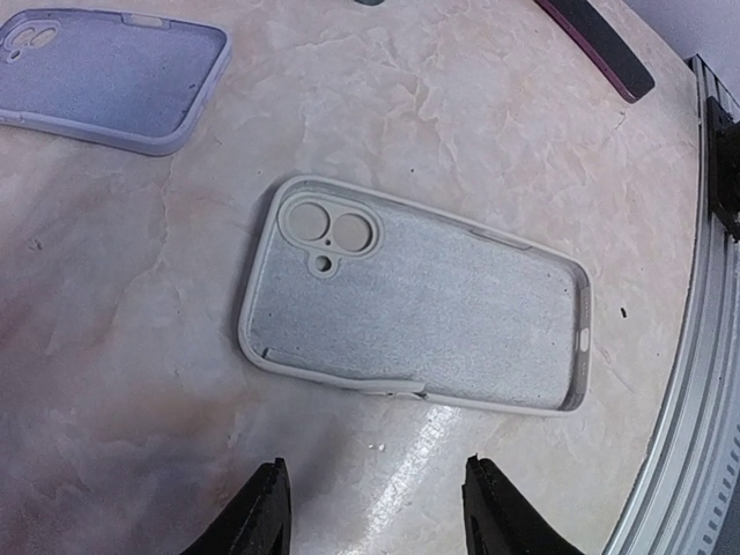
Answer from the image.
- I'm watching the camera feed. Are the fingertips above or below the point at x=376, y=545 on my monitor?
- Above
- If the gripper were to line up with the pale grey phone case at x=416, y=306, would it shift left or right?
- Right
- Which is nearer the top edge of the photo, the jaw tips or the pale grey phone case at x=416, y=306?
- The pale grey phone case at x=416, y=306
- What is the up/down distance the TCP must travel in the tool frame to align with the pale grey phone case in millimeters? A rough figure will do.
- Up: 6 mm
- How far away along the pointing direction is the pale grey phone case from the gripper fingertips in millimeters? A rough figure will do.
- Approx. 78 mm
